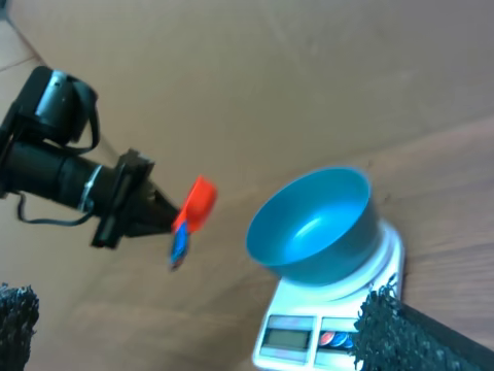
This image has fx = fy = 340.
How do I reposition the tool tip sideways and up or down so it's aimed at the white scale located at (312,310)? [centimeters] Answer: right: 12.7, down: 22.1
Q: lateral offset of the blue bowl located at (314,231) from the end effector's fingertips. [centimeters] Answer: right: 15.4
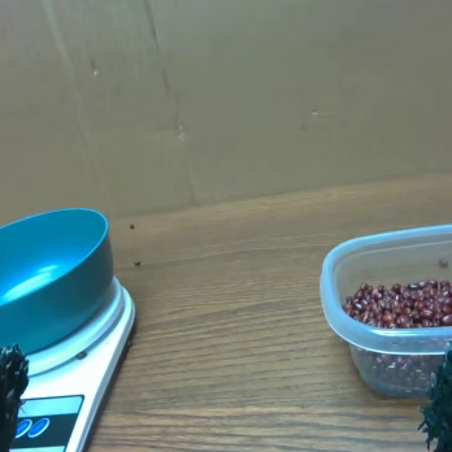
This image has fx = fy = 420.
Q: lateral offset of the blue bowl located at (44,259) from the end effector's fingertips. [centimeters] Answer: left: 20.2
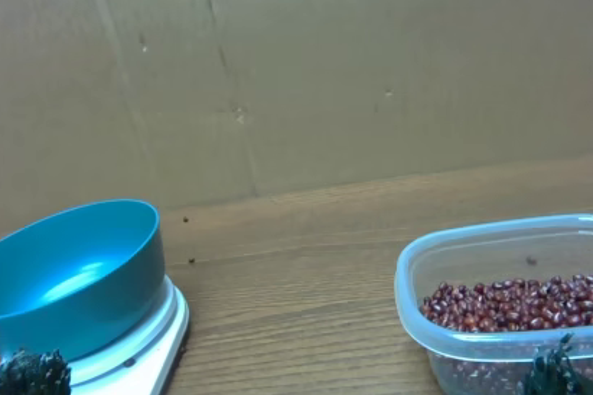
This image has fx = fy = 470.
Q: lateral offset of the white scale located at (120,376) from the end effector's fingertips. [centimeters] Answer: left: 13.1
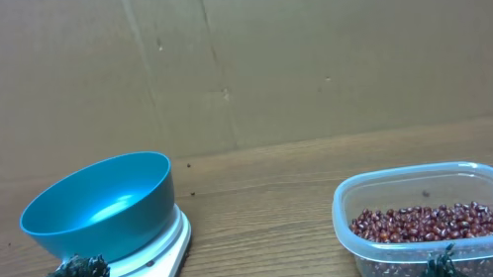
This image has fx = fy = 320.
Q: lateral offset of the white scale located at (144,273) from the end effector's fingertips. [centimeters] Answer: left: 13.1
